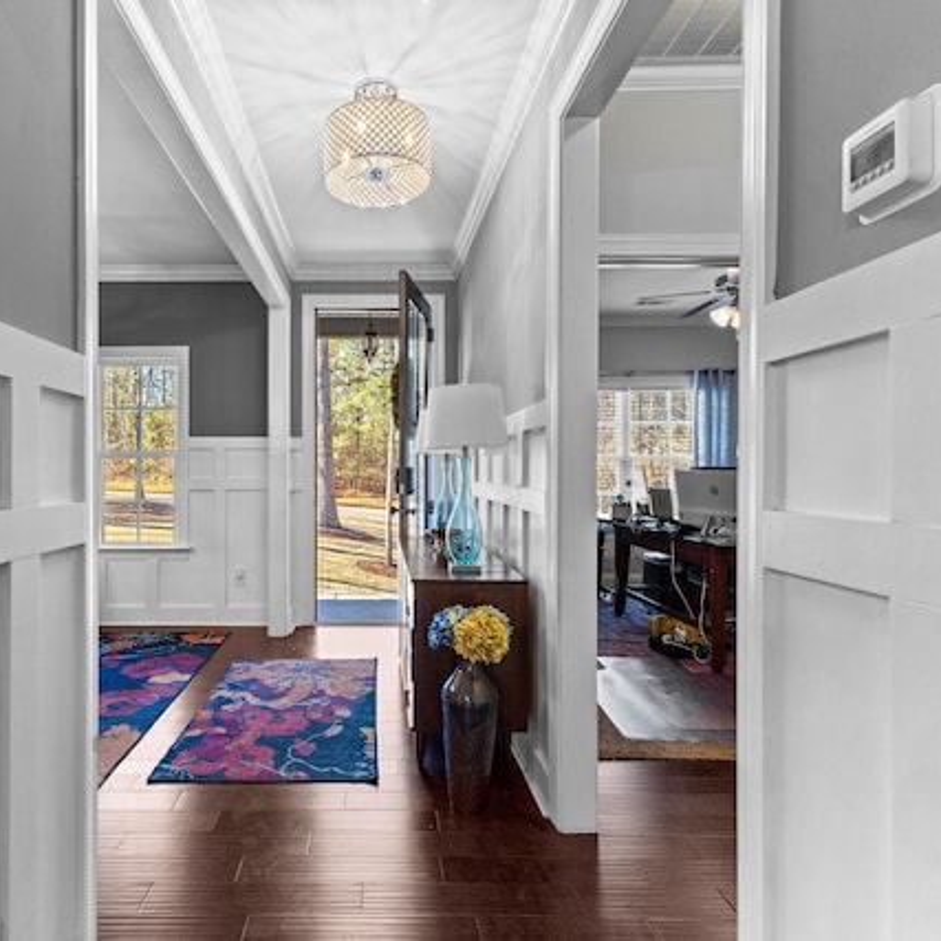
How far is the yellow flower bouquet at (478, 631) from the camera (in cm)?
237.3
